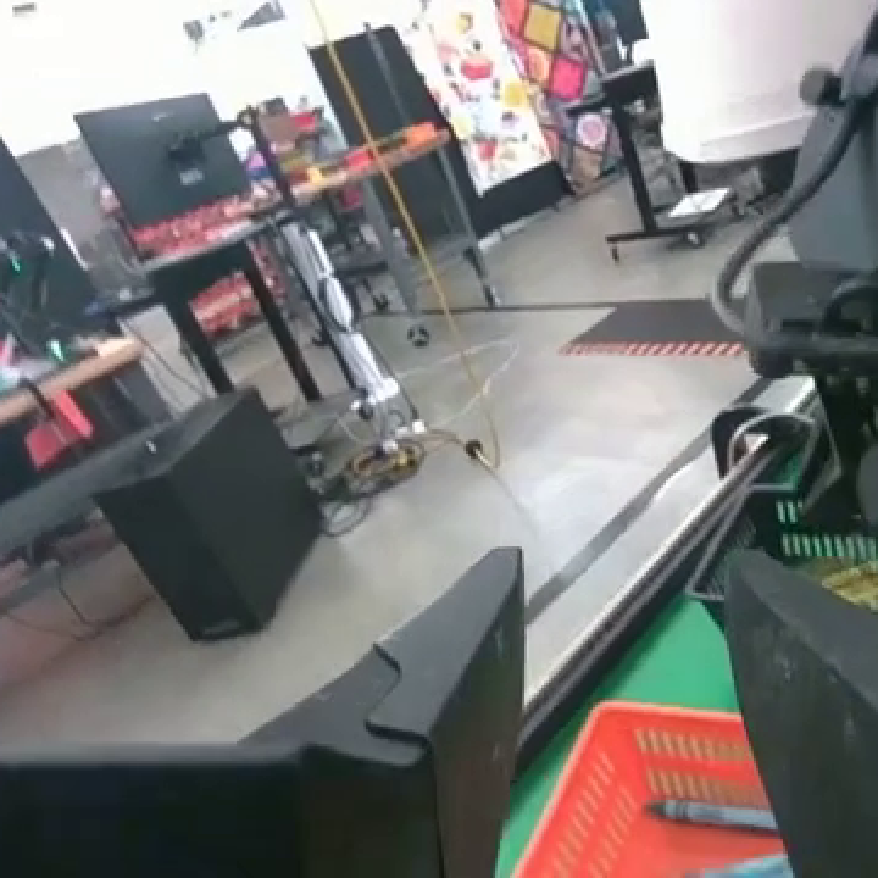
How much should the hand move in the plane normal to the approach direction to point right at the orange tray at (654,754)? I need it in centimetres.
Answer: Right by 3.7 cm and down by 21.6 cm.
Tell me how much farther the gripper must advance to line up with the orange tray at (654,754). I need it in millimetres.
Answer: 212 mm.
